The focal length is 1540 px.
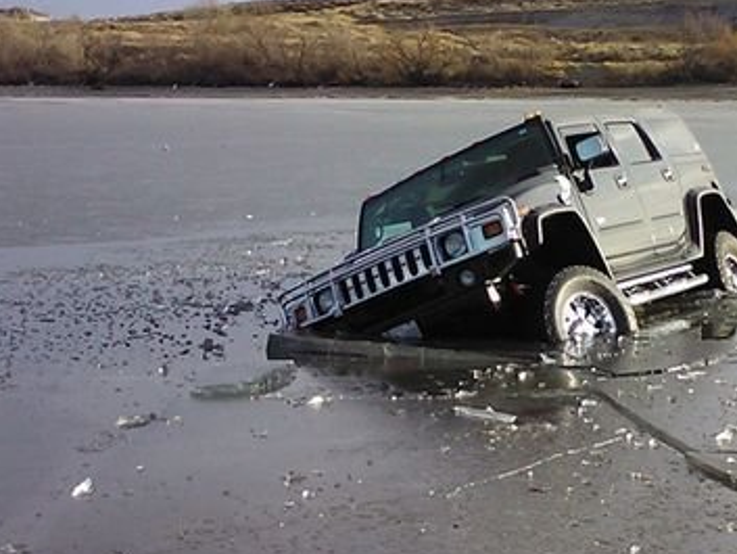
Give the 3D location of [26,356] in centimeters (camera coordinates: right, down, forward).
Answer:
(-244, 57, 1123)

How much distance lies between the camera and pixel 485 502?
7.17 metres

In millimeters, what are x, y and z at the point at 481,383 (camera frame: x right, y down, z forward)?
(730, 689, 9936)

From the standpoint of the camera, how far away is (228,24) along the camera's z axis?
237ft

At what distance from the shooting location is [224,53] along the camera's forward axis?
2448 inches

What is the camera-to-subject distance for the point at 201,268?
51.2ft

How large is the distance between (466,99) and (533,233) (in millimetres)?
42077

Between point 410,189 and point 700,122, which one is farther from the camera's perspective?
point 700,122

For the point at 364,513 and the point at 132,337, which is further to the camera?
the point at 132,337

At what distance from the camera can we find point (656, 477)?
7.38m

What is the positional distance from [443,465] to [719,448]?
144 centimetres

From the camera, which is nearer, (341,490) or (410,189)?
(341,490)

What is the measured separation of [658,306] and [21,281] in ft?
19.7

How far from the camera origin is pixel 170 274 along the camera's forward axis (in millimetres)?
15158

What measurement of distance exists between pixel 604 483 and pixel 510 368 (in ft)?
9.67

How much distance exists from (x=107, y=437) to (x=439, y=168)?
13.5ft

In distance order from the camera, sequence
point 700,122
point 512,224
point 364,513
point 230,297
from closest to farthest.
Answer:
point 364,513
point 512,224
point 230,297
point 700,122

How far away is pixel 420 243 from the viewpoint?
34.9 feet

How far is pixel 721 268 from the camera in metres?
13.0

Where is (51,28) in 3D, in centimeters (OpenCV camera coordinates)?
(-1441, -1130, 7223)

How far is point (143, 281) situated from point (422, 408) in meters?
5.99

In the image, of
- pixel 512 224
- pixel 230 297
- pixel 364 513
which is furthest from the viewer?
pixel 230 297

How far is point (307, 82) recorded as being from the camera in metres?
60.0
